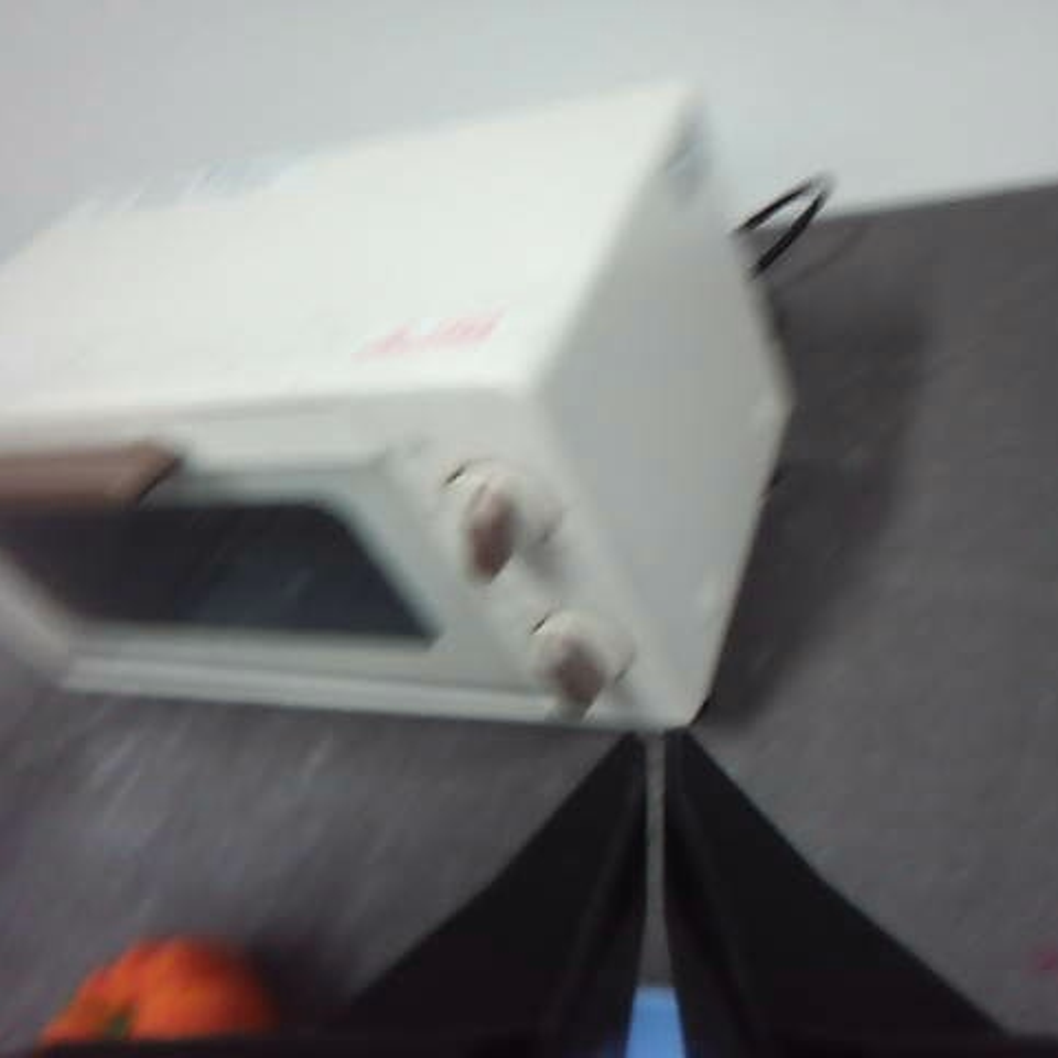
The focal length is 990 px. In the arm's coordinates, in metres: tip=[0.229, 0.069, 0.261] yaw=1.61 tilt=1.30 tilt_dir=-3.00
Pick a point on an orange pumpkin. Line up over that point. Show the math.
Orange pumpkin: at (179, 986)
Spot straight below the gripper: below the image
Error right in the image ≈ -0.230 m
Error up in the image ≈ 0.095 m
Image right, in the arm's axes = (cos(yaw), sin(yaw)) = (cos(1.61), sin(1.61)) = (-0.039, 0.999)
Image up, in the arm's axes = (-sin(yaw), cos(yaw)) = (-0.999, -0.039)
Move = error right × image right + error up × image up = -0.230 × (-0.039, 0.999) + 0.095 × (-0.999, -0.039) = (-0.086, -0.233) m
New position = tip + move = (0.229, 0.069) + (-0.086, -0.233) = (0.143, -0.164) m
Length of the move = √((-0.086)² + (-0.233)²) = 0.248 m
Lined up already (within 0.02 m)? 0.248 ≥ 0.02, so no
